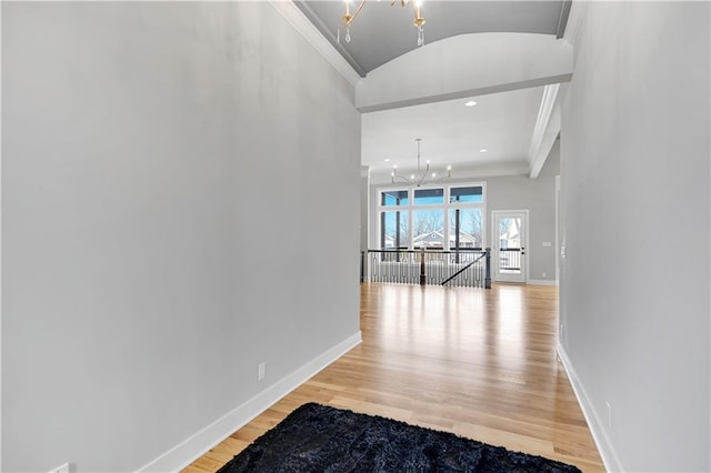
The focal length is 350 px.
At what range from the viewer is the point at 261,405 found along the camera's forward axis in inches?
95.3

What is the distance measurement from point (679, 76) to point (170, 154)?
2.08 m

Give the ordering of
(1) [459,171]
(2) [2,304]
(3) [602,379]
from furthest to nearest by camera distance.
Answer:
(1) [459,171], (3) [602,379], (2) [2,304]

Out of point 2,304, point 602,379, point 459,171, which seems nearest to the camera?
point 2,304

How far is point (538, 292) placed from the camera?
26.1ft

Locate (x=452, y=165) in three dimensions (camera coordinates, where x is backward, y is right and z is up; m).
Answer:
(-9.73, 2.70, 1.96)

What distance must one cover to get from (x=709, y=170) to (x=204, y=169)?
6.85 feet

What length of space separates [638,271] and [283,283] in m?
2.13

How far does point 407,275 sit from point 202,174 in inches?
369

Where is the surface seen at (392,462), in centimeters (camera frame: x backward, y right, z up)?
(-186, 20, -120)

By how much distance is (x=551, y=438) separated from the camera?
2123 millimetres

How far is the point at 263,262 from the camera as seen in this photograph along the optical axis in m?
2.46

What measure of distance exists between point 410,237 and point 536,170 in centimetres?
415

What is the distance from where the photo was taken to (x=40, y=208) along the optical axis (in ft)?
4.09

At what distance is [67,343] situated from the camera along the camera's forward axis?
1329 mm

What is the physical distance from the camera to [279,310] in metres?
2.63

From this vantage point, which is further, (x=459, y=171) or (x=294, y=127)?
(x=459, y=171)

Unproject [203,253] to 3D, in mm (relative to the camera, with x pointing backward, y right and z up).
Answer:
(-1961, -849, -96)

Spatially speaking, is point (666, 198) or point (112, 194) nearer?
point (666, 198)

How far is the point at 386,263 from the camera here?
36.7 feet

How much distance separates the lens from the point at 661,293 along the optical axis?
4.10ft

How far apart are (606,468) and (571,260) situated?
5.31 feet

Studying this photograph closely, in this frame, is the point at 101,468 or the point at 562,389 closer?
the point at 101,468
